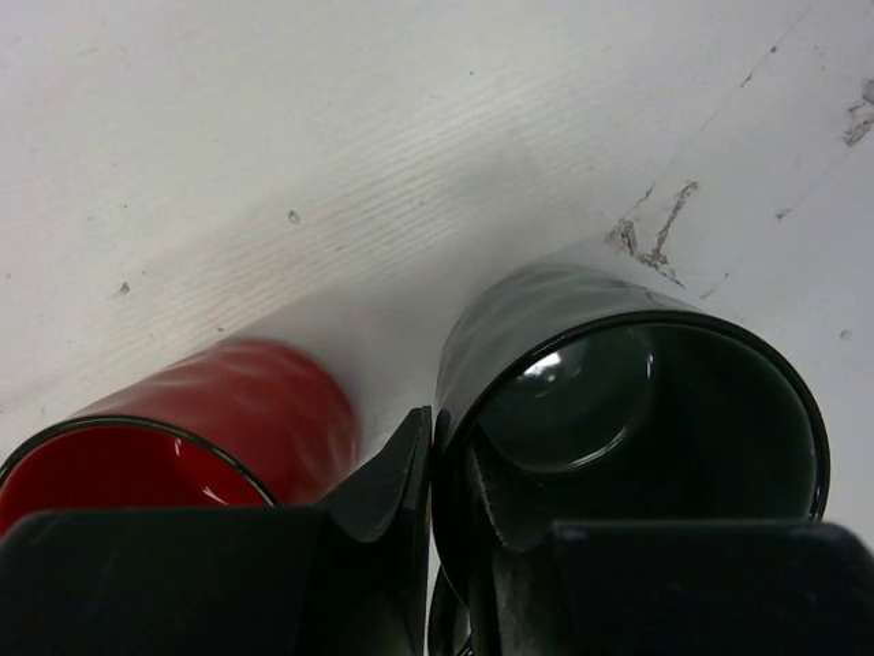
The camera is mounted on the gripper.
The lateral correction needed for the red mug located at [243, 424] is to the left.
